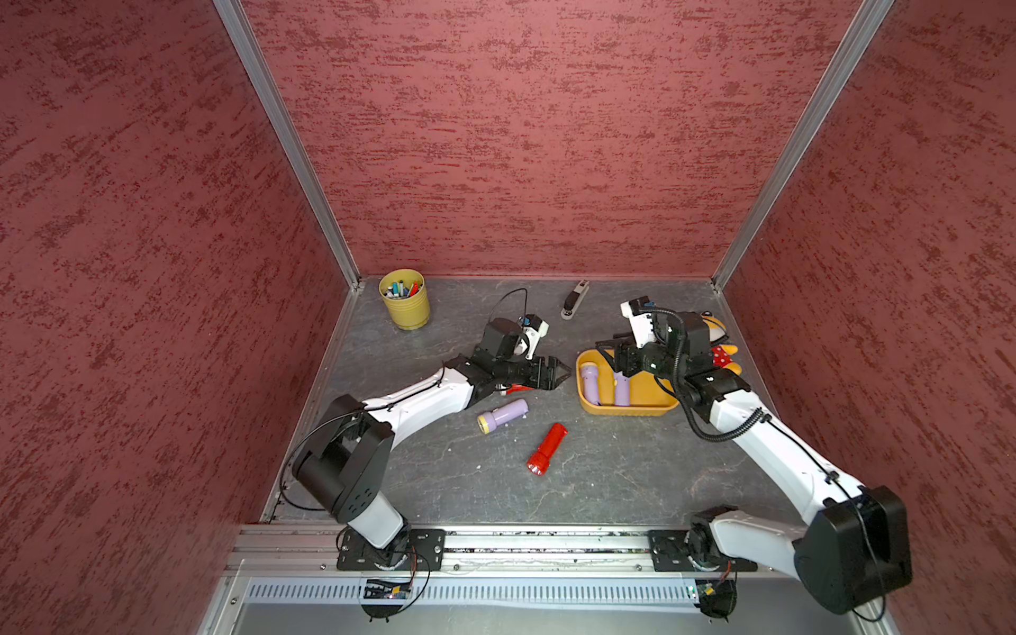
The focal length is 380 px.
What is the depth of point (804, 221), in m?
0.910
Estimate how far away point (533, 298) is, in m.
1.186
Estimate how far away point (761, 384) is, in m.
1.059
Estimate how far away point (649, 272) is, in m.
1.253
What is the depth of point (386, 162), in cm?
96.2
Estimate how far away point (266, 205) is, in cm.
84.3
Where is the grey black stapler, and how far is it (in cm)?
(572, 298), 112.2 cm
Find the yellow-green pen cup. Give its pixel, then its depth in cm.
(403, 290), 106.4 cm
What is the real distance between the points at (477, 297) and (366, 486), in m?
0.777
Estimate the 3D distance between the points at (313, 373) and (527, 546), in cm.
71.0
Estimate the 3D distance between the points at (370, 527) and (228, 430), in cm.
38.7
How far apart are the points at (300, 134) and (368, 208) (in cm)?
22.7
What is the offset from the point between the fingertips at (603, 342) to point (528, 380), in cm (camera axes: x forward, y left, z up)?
-4.8, 16.1, -7.3
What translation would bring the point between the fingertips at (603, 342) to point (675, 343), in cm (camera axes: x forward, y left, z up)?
-19.7, -7.4, 1.3
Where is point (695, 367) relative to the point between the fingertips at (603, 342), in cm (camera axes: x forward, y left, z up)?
-19.1, -10.9, -2.7
